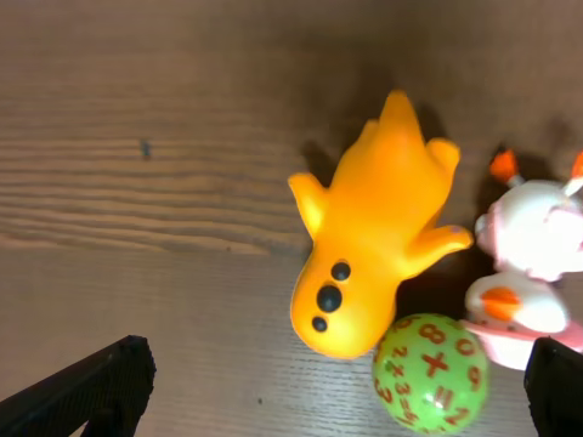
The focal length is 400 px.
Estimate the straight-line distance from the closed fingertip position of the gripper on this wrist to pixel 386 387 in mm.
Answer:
134

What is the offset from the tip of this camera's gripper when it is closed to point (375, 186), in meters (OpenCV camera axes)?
(0.035, -0.051, 0.109)

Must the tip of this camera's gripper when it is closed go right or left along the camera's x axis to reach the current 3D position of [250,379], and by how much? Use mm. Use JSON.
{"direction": "left", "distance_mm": 37}

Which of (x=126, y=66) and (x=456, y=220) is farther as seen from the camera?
(x=126, y=66)

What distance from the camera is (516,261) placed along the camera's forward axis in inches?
8.03

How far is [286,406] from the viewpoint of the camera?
0.903 ft

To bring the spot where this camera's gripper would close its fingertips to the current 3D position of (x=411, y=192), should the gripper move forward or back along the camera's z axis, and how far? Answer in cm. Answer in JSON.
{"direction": "forward", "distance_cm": 10.6}

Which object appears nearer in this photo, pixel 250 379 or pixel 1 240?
pixel 250 379

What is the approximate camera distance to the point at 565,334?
0.19 metres

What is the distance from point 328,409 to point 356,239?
0.452ft

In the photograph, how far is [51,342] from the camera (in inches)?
12.38

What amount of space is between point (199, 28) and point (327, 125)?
0.12 metres

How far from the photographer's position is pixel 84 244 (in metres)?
0.31

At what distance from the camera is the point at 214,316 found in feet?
0.94

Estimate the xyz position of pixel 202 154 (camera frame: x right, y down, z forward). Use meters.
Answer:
(-0.062, -0.045, 0.289)

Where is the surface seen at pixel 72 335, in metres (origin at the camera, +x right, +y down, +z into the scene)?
(-0.163, 0.088, 0.311)

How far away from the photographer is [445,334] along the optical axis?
0.663ft

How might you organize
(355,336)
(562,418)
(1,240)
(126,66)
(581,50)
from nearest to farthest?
(562,418) < (355,336) < (581,50) < (126,66) < (1,240)

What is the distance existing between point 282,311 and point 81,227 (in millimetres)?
163

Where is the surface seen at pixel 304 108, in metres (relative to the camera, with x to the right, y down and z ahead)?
(0.009, -0.076, 0.273)

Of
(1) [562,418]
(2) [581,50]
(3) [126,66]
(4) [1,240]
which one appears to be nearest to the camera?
(1) [562,418]

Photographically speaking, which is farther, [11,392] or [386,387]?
[11,392]

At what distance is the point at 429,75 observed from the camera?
254 mm

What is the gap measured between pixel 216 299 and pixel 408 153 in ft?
0.56

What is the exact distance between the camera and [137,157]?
299 millimetres

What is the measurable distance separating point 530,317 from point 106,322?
0.931 ft

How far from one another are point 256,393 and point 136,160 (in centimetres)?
18.8
